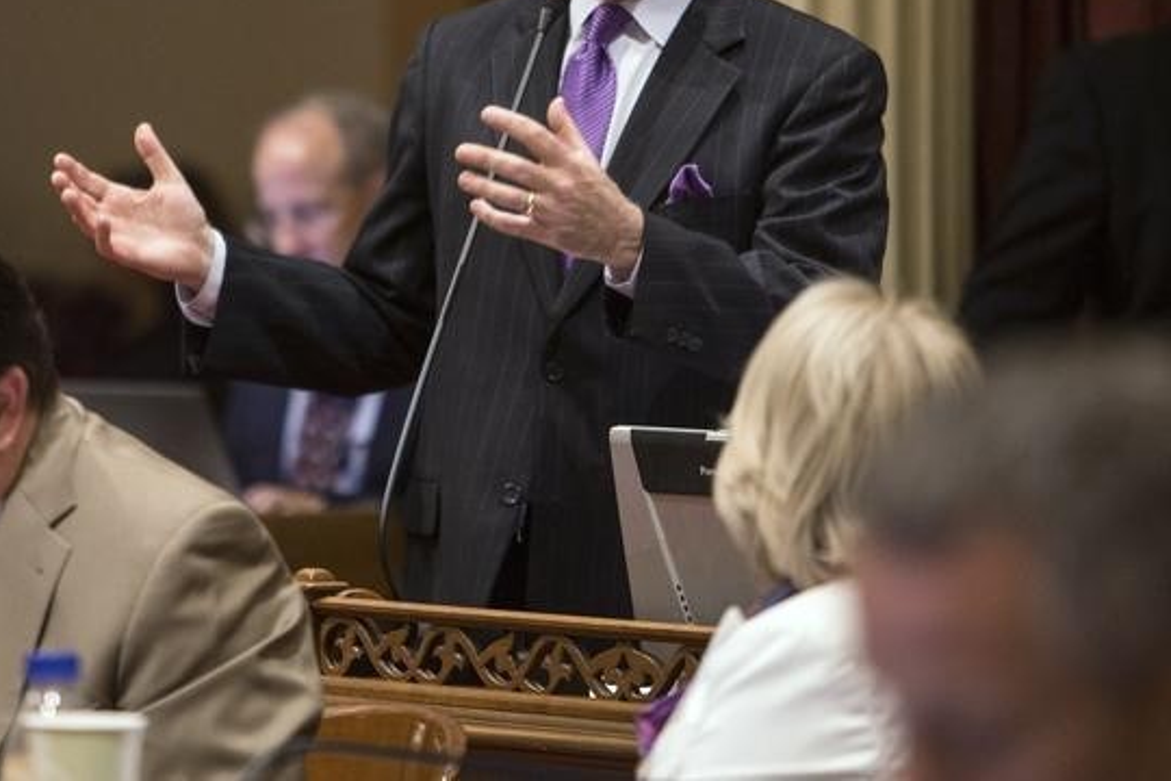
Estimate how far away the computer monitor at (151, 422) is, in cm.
1189.8
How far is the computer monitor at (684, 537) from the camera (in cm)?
659.0
